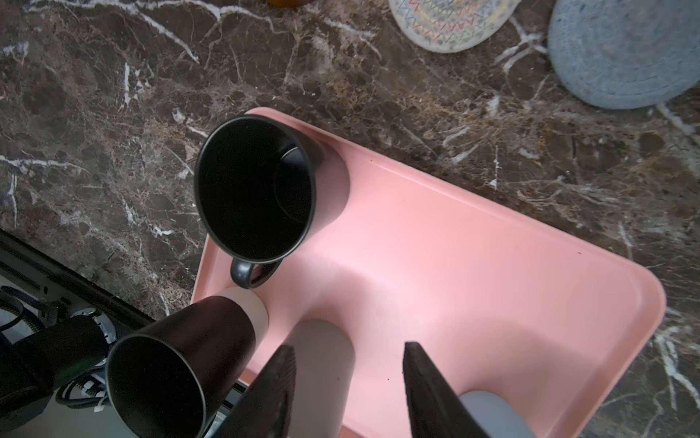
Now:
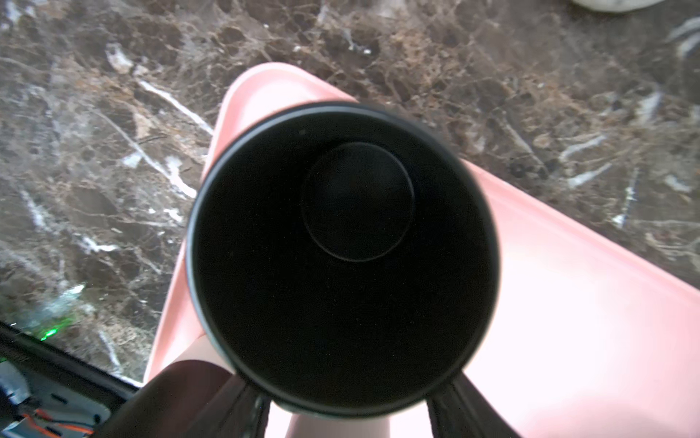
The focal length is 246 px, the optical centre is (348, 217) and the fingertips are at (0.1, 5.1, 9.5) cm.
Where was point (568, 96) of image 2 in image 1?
[439, 105]
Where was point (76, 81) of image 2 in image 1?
[155, 131]
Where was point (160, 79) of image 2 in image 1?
[200, 124]
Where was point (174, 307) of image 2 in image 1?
[205, 267]
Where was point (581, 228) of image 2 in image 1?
[465, 191]
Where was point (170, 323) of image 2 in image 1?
[203, 280]
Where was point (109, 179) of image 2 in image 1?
[170, 187]
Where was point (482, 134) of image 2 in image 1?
[389, 135]
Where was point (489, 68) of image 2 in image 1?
[386, 94]
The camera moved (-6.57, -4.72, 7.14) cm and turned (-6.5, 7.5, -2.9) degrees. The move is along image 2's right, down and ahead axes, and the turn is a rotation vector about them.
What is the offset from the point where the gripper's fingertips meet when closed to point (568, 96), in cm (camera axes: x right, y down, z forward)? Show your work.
Match in image 1: (439, 105)
Lens distortion: small
Corrected for the turn = (439, 105) rotated by (6.5, -7.5, 2.9) degrees = (414, 79)
Shift in x = 414 - 568 = -154 px
Pixels from centre = 414 - 348 = 66 px
Depth = (focal length * move right - pixels from centre * move ahead) / shift = (246 * (-6.57) - 66 * 7.14) / (-154) = (-1616.22 - 471.24) / (-154) = -2087.46 / (-154) = 13.6 cm
Right of the camera ≈ 12.2 cm
Down from the camera ≈ -6.2 cm
From the fingertips = (right, down, depth) - fingertips = (12.2, -6.2, 13.6) - (0.1, 5.1, 9.5) = (12.1, -11.3, 4.1) cm
Would the fingertips close on that exact spot? no
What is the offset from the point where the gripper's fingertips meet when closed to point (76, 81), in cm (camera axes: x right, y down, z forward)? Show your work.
Match in image 1: (155, 131)
Lens distortion: small
Corrected for the turn = (155, 131) rotated by (6.5, -7.5, 2.9) degrees = (90, 72)
Shift in x = 90 - 76 = 14 px
Pixels from centre = 90 - 348 = -258 px
Depth = (focal length * move right - pixels from centre * move ahead) / shift = (246 * (-6.57) - (-258) * 7.14) / 14 = (-1616.22 - (-1842.12)) / 14 = 225.9 / 14 = 16.1 cm
Right of the camera ≈ -17.9 cm
Down from the camera ≈ -8.3 cm
From the fingertips = (right, down, depth) - fingertips = (-17.9, -8.3, 16.1) - (0.1, 5.1, 9.5) = (-18.0, -13.4, 6.6) cm
Would the fingertips close on that exact spot? no
